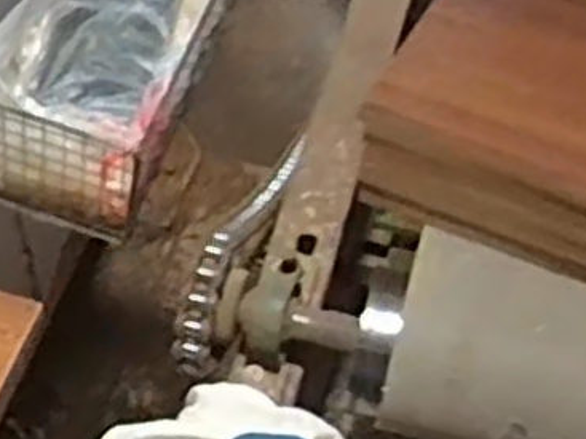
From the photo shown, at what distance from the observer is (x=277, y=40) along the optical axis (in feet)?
6.145

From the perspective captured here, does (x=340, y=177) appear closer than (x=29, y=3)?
No

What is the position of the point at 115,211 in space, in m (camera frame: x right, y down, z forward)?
(-0.112, -0.005, 0.694)

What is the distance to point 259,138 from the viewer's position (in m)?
1.838

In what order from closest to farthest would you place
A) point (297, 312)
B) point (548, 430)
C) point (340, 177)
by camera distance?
point (548, 430), point (297, 312), point (340, 177)

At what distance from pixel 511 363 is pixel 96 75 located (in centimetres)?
33.5

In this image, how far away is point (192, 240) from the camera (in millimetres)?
1699

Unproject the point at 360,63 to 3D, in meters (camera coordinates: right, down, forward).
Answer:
(0.059, -0.141, 1.041)

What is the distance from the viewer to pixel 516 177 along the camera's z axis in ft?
2.436

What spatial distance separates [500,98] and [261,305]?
21.6 cm

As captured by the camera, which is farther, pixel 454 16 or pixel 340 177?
pixel 340 177

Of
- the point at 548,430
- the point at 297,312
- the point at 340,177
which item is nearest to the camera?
the point at 548,430

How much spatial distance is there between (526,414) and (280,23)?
1.262 m

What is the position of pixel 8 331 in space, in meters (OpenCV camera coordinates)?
(-0.112, 0.044, 0.429)

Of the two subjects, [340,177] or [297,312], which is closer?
[297,312]

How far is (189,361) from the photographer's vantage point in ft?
2.529

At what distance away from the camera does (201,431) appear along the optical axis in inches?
30.09

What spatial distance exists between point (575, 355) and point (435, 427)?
0.338 ft

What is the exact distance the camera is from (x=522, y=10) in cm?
83.9

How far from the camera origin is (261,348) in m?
0.795

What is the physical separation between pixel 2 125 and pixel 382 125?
0.262 m

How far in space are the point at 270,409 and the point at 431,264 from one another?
0.488 ft

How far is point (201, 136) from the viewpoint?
1837mm
